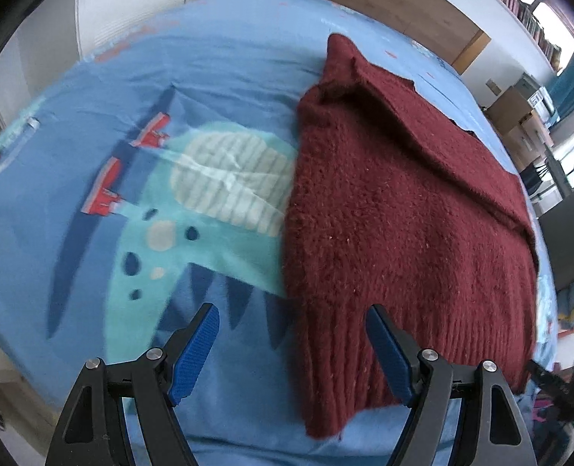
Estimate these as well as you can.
Is the spot at (166, 212) nearer to the point the photo was taken from than the spot at (363, 72)? -> Yep
Please tell me the depth of the spot at (314, 59) as seen from the camera. Use a full sentence. -> In this image, the depth of the spot at (314, 59) is roughly 10.7 inches.
How much distance separates the camera from the spot at (205, 220)? Use a full sentence. -> As far as I can tell, the spot at (205, 220) is 5.7 inches from the camera.
